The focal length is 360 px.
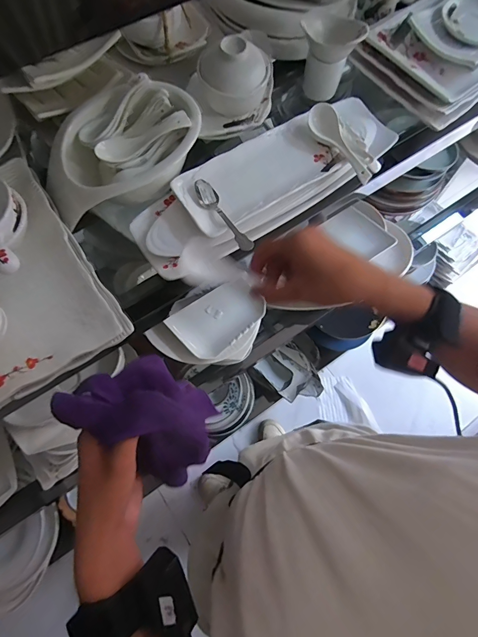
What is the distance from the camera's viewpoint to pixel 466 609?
0.163m

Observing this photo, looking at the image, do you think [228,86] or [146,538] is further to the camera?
[146,538]

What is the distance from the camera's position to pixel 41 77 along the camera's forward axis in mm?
510

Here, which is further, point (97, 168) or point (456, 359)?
point (97, 168)

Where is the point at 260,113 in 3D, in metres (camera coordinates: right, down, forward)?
(0.036, -0.347, 0.602)

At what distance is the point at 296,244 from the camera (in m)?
0.335

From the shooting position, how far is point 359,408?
1436mm

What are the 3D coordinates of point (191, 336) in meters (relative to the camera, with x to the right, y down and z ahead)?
(-0.094, 0.035, 0.702)

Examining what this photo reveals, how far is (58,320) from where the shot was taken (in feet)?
1.532

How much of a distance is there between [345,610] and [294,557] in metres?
0.068

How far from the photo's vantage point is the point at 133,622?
29.0 centimetres

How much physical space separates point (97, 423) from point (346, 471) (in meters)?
0.224

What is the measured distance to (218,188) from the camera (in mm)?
531

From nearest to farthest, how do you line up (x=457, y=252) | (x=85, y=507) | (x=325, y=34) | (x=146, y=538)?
1. (x=85, y=507)
2. (x=325, y=34)
3. (x=146, y=538)
4. (x=457, y=252)

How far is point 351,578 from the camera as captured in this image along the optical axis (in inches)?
8.66

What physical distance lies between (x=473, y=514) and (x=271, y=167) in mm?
508

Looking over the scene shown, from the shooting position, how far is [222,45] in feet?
1.676

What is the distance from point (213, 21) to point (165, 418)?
0.755 metres

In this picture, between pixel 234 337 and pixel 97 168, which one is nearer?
pixel 97 168

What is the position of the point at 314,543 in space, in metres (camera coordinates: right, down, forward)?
(0.057, 0.169, 0.267)

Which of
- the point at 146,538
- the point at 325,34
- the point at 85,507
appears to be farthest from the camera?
the point at 146,538

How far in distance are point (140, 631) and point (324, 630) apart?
6.82 inches

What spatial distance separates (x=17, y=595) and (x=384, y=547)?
1.400m
